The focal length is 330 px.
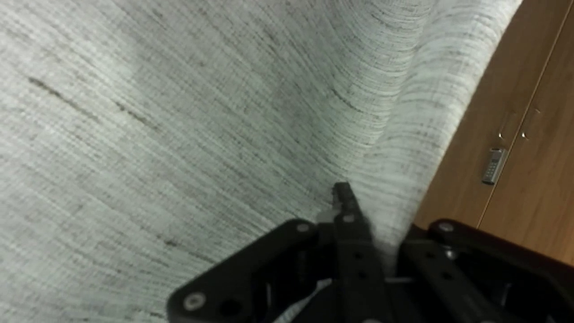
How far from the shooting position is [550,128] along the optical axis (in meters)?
1.066

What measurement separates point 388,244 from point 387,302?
3.8 centimetres

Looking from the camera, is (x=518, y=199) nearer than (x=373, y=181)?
No

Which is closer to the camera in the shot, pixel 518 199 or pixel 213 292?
pixel 213 292

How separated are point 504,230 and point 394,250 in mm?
1183

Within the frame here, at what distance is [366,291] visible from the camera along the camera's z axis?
8.1 centimetres

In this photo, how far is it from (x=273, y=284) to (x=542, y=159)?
49.11 inches

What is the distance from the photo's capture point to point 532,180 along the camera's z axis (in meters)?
1.052

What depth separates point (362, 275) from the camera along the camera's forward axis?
3.51 inches

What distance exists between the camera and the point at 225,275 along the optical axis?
0.095 meters

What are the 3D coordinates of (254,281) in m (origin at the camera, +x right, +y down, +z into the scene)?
(-0.010, 0.034, 0.095)

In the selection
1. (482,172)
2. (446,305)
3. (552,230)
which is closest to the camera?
(446,305)

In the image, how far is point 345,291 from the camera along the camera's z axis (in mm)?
81

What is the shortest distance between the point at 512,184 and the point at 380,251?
48.10 inches

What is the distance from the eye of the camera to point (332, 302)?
0.088m

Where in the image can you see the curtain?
(188, 125)

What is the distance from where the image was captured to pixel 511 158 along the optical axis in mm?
1137

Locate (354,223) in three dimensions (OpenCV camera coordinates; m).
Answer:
(0.024, 0.023, 0.123)
